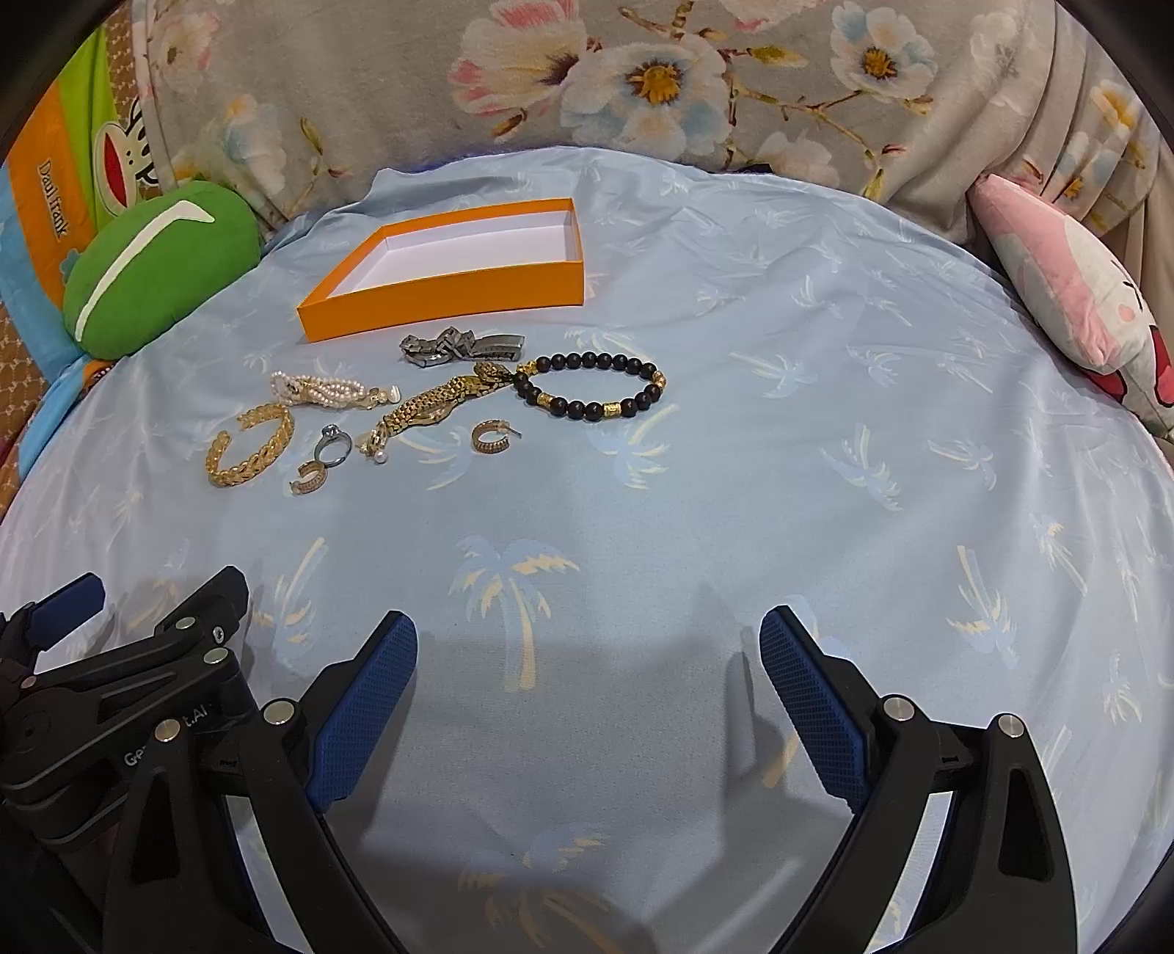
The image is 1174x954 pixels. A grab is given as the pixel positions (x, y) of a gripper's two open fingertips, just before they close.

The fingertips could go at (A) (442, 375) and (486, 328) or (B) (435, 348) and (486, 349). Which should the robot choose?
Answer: A

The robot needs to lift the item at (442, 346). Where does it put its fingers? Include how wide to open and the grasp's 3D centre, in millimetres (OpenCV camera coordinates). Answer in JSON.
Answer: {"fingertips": [[451, 372], [473, 329]], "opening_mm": 48, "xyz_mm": [-72, -82, 241]}

